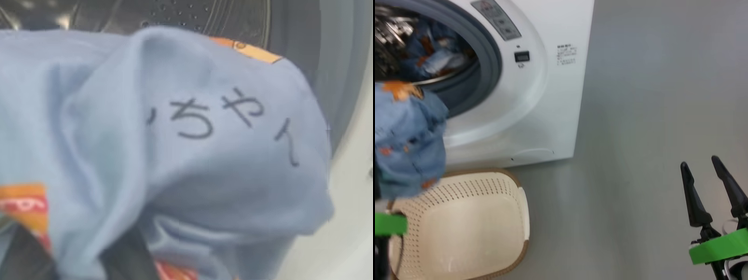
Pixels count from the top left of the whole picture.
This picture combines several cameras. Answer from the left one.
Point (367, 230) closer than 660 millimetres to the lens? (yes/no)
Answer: Yes.
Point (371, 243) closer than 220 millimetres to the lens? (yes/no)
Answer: No.
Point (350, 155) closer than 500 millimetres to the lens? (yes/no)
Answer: Yes.
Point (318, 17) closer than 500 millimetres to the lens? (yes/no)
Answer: Yes.
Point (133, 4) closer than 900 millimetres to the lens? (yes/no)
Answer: Yes.
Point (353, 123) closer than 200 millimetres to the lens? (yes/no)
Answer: No.
